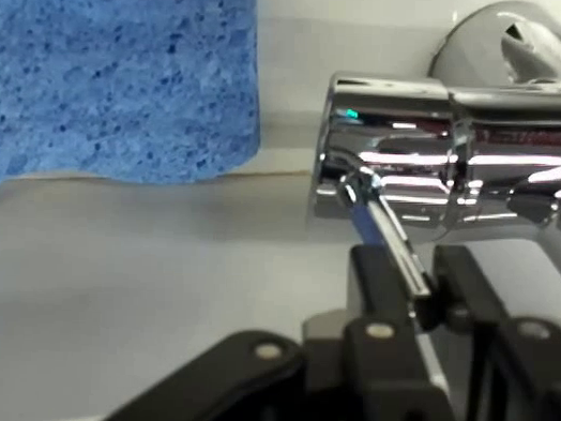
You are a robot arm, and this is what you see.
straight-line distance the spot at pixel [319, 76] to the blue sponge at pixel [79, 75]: 3.4 inches
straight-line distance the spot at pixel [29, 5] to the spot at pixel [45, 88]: 1.1 inches
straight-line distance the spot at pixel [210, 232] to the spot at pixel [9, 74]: 3.3 inches
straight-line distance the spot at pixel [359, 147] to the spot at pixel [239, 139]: 2.1 inches
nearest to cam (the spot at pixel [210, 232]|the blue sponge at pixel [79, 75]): the blue sponge at pixel [79, 75]
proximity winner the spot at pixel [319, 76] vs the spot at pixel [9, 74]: the spot at pixel [9, 74]
